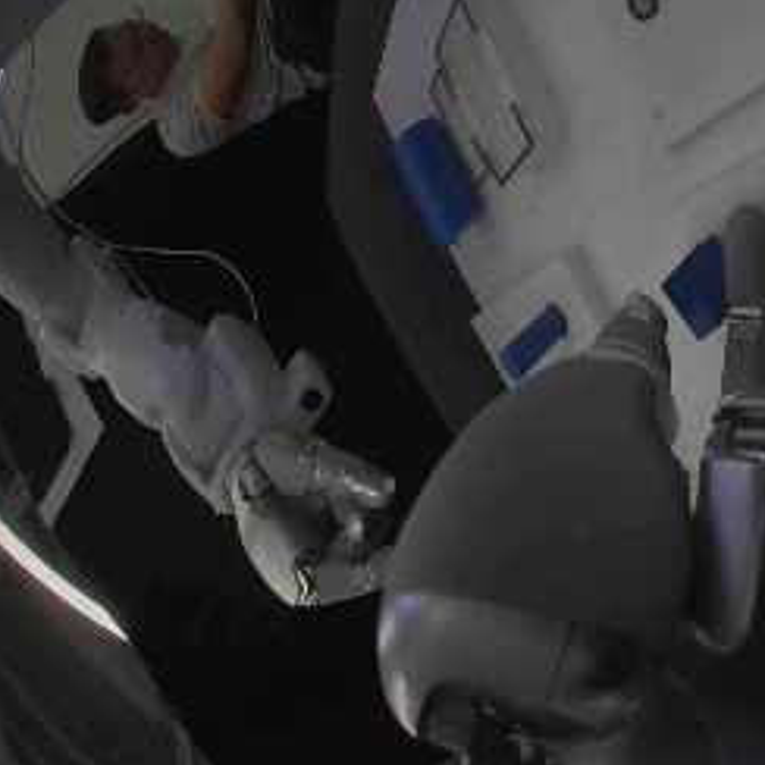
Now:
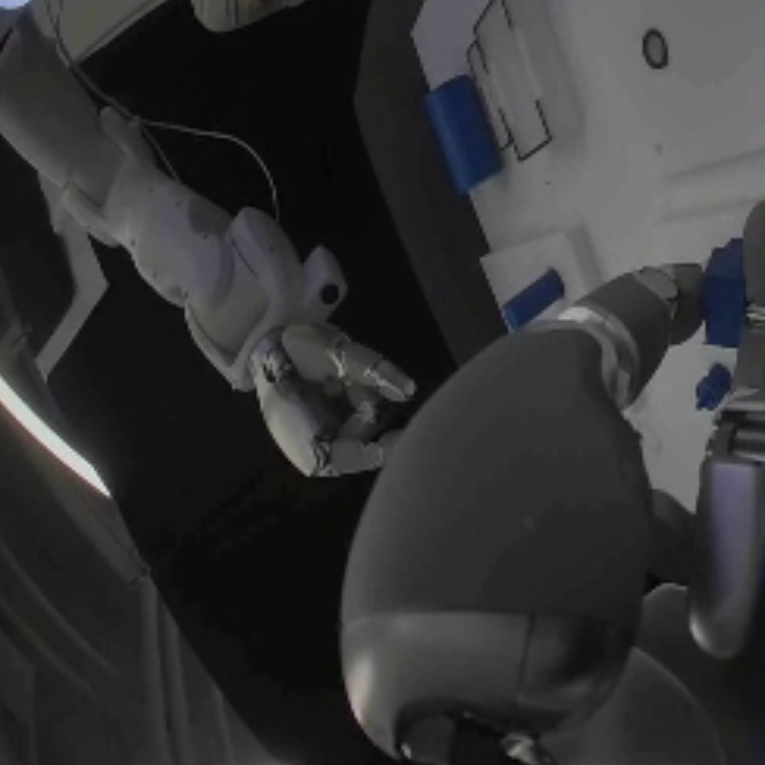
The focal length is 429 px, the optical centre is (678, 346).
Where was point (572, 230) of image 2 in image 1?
[567, 251]
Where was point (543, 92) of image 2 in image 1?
[518, 94]
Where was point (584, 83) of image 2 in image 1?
[563, 74]
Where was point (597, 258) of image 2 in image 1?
[599, 275]
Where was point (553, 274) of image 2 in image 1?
[552, 309]
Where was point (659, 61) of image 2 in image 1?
[648, 10]
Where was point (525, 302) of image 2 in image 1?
[523, 347]
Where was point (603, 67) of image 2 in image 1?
[582, 48]
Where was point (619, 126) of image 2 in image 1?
[608, 111]
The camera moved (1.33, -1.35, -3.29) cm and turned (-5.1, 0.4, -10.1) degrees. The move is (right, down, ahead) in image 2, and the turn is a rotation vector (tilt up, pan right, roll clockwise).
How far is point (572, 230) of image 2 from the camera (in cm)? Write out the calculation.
Match in image 1: (567, 251)
Lens distortion: too large to triangulate
Depth by eye ≈ 24.1 cm
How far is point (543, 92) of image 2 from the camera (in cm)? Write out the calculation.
Match in image 1: (518, 94)
Lens distortion: too large to triangulate
Depth by eye ≈ 18.8 cm
